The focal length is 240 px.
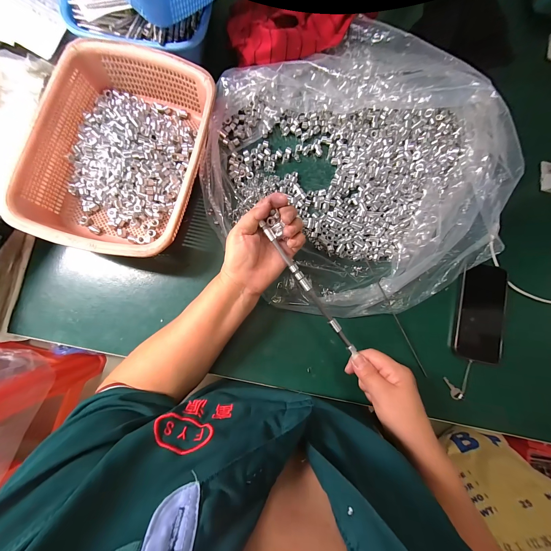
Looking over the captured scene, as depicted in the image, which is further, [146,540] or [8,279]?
[8,279]

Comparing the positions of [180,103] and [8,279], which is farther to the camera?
[180,103]

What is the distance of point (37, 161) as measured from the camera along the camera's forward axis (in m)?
0.328

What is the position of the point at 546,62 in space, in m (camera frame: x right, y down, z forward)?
(0.550, -0.432, 0.495)

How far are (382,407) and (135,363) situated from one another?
0.303 meters

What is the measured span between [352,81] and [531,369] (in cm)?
62.7

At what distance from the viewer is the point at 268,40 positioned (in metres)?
0.359

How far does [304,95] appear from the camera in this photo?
0.415 meters

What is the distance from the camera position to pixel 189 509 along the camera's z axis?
13.3 centimetres

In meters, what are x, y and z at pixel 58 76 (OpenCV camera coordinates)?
(-0.294, -0.271, 0.332)

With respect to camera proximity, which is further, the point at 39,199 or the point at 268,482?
the point at 39,199

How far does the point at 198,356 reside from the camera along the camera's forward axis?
0.310 metres

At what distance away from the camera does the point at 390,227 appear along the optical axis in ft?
1.341

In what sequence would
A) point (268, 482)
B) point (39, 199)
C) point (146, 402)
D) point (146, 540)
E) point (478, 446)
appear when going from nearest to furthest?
point (146, 540) → point (268, 482) → point (146, 402) → point (39, 199) → point (478, 446)

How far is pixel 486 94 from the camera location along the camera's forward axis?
29.4 cm

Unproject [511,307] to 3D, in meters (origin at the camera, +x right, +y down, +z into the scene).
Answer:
(0.467, 0.064, 0.483)

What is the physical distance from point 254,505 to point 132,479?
3.23 inches

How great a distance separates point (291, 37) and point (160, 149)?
10.06 inches

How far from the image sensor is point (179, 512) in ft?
0.428

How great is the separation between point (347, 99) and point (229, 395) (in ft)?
1.596

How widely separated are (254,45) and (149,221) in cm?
31.3

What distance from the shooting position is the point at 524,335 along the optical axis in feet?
1.542

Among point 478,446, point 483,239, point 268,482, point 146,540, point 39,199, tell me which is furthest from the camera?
point 478,446
